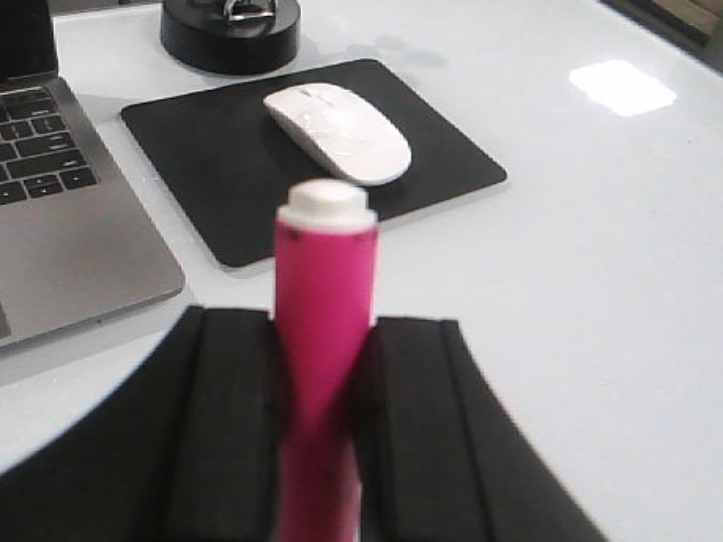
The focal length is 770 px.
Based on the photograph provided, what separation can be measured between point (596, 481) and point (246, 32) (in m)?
0.365

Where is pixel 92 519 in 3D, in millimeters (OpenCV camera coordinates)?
(-24, 22, 71)

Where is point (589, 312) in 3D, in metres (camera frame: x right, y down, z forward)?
(0.124, 0.022, 0.434)

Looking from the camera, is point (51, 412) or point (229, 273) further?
point (229, 273)

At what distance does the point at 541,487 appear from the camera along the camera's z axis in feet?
0.274

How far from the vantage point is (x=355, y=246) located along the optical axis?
10.6 centimetres

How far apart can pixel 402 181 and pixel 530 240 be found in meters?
0.086

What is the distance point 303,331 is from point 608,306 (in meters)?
0.360

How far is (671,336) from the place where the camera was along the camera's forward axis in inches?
17.00

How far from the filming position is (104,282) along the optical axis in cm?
37.8

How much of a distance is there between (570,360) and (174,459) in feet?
1.136

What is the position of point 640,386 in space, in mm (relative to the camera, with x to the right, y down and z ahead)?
(139, 57, 402)

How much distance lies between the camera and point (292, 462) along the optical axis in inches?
4.64

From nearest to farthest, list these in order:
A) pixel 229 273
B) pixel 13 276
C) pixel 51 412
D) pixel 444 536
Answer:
pixel 444 536, pixel 51 412, pixel 13 276, pixel 229 273

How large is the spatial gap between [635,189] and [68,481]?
50.2 centimetres

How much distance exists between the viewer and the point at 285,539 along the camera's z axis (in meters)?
0.123

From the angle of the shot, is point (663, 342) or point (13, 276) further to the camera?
point (663, 342)

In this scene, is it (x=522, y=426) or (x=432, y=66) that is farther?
(x=432, y=66)

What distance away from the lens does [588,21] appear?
27.95 inches

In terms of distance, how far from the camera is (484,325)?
413mm

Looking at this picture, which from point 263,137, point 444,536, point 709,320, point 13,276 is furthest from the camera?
point 263,137

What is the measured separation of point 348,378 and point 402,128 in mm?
435

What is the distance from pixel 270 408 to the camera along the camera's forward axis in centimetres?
9.9
